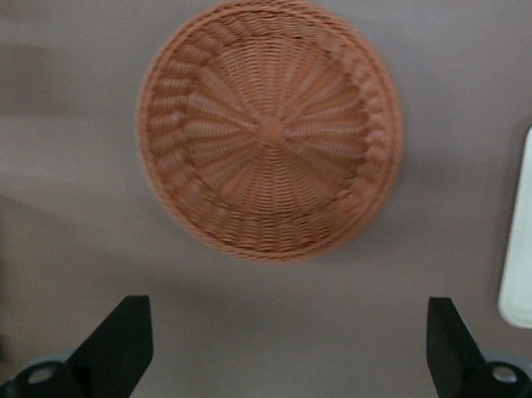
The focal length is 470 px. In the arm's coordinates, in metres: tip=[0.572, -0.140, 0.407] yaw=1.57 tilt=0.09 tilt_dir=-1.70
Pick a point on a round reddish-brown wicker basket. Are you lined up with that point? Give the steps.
Round reddish-brown wicker basket: pixel (272, 130)
Where the gripper would land: (345, 145)
Offset right in the image: about -0.086 m
Offset up in the image: about 0.017 m
Image right, in the arm's axes = (cos(yaw), sin(yaw)) = (cos(1.57), sin(1.57)) = (0.001, 1.000)
Image up, in the arm's axes = (-sin(yaw), cos(yaw)) = (-1.000, 0.001)
Move = offset right * image right + offset up * image up = -0.086 * (0.001, 1.000) + 0.017 * (-1.000, 0.001) = (-0.017, -0.086) m
Goal = tip + move = (0.572, -0.140) + (-0.017, -0.086) = (0.555, -0.226) m
Distance to move = sqrt((-0.017)^2 + (-0.086)^2) = 0.088 m
Lined up (within 0.02 m)? 0.088 >= 0.02, so no
